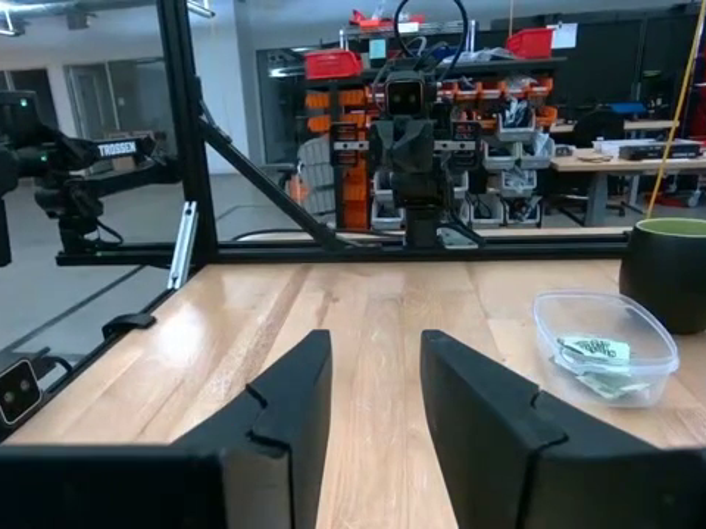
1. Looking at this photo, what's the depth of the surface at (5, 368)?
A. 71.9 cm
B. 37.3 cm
B.
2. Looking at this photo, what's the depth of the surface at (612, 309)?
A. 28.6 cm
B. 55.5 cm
B.
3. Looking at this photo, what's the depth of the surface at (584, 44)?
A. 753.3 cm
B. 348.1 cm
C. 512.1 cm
B.
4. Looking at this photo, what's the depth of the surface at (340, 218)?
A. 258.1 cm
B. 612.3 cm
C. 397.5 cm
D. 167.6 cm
A.
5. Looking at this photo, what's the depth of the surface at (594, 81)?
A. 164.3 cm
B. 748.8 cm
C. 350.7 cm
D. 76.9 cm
C.
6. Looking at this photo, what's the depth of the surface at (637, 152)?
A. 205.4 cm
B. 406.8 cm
A.
